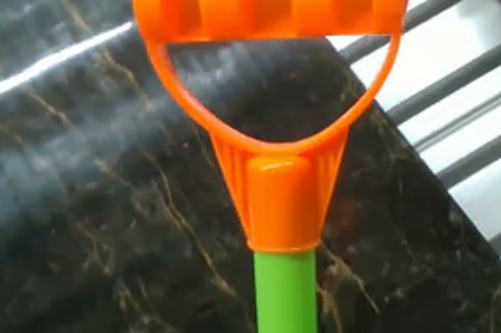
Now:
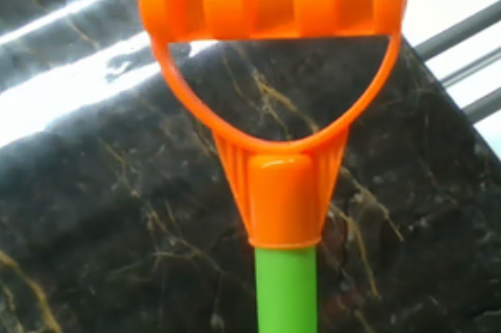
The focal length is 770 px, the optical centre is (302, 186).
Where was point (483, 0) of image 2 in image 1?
[458, 60]
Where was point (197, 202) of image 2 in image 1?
[170, 278]
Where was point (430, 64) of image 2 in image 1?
[402, 128]
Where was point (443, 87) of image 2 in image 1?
[417, 152]
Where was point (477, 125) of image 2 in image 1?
[451, 191]
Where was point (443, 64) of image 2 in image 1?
[416, 127]
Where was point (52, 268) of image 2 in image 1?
out of view
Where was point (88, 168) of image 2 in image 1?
[59, 246]
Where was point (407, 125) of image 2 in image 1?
[381, 192]
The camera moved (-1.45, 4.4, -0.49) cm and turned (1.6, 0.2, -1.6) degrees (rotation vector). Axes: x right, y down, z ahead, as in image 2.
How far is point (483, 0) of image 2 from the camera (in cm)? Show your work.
Same point in image 1: (458, 60)
Lens distortion: small
Corrected for the turn = (458, 60) rotated by (-1.6, -0.2, 1.6) degrees = (458, 86)
Shift in y = 86 - 0 = 86 px
Pixels from centre = 86 - 186 = -100 px
Depth = (focal length * move down - pixels from centre * move ahead) / shift = (770 * 4.4 - (-100) * (-0.49)) / 86 = (3388 - 49) / 86 = 3339 / 86 = 38.8 cm
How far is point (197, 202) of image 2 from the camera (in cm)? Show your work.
Same point in image 1: (170, 278)
Lens distortion: small
Corrected for the turn = (170, 278) rotated by (-1.6, -0.2, 1.6) degrees = (164, 296)
Shift in y = 296 - 202 = 94 px
Pixels from centre = 296 - 186 = 110 px
Depth = (focal length * move down - pixels from centre * move ahead) / shift = (770 * 4.4 - 110 * (-0.49)) / 94 = (3388 - (-53.9)) / 94 = 3441.9 / 94 = 36.6 cm
